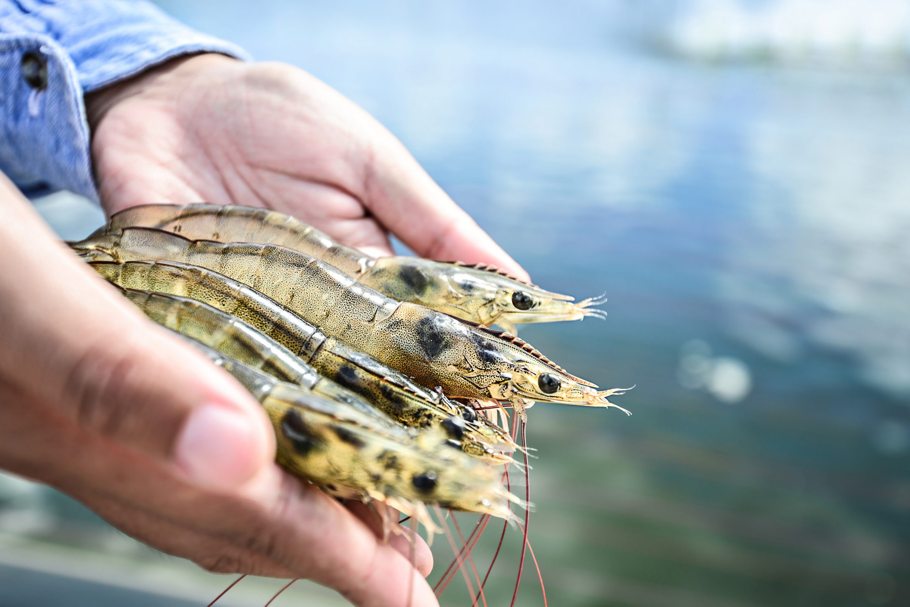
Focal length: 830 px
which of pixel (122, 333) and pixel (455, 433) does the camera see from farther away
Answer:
Pixel (455, 433).
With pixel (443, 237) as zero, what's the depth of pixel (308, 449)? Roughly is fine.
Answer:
-10 centimeters.
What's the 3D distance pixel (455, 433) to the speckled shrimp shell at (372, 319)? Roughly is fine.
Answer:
4 centimeters.
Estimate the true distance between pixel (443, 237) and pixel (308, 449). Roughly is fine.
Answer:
12 centimeters.
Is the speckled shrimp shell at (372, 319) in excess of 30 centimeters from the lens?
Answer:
No.
